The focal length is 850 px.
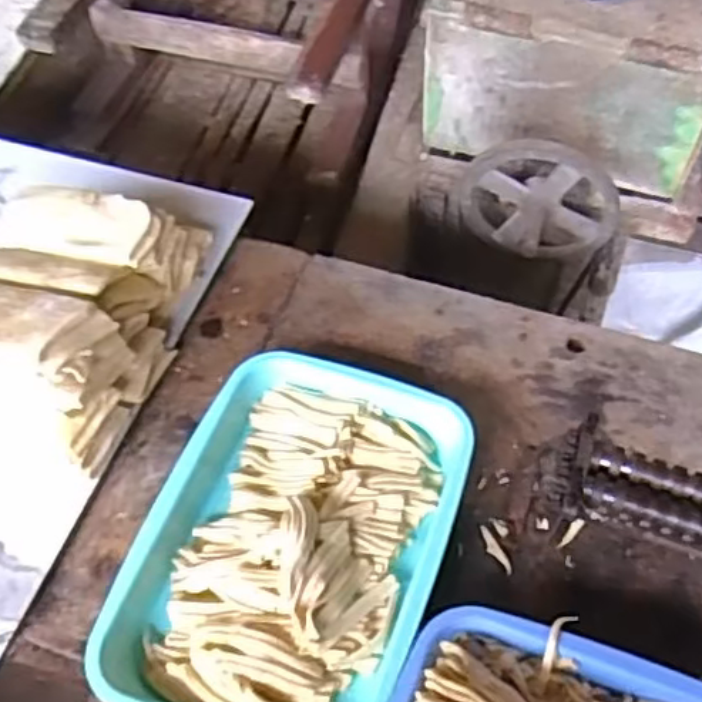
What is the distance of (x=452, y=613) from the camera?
0.61m

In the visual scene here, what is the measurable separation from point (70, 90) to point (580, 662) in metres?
1.27

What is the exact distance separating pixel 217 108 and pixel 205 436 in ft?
3.18

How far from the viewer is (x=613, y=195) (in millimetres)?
1013

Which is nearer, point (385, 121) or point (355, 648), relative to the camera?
point (355, 648)

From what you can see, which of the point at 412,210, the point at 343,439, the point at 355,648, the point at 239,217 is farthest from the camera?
the point at 412,210

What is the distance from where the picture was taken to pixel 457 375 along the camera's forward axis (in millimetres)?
787

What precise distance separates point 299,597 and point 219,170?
100.1cm

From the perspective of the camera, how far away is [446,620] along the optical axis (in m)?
0.61

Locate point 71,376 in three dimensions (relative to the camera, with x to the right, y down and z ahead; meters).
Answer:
(-0.209, 0.021, 0.681)

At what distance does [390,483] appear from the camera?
706 millimetres

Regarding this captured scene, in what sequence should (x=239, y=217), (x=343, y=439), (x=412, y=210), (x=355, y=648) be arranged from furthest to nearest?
(x=412, y=210) → (x=239, y=217) → (x=343, y=439) → (x=355, y=648)

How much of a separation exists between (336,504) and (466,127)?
62.1cm

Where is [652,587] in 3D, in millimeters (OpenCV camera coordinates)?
(248, 195, 666)

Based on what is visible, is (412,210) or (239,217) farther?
(412,210)

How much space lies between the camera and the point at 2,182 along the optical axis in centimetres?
94.2

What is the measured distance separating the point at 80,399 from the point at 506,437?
0.35 m

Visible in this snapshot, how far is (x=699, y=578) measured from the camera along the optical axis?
65.9 cm

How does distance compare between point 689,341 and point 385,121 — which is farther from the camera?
point 689,341

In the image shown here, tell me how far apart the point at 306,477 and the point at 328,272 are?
243 millimetres

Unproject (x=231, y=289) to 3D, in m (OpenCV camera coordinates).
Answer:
(-0.114, -0.059, 0.862)

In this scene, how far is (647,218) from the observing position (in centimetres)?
111.0

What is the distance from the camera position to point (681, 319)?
1.68 meters
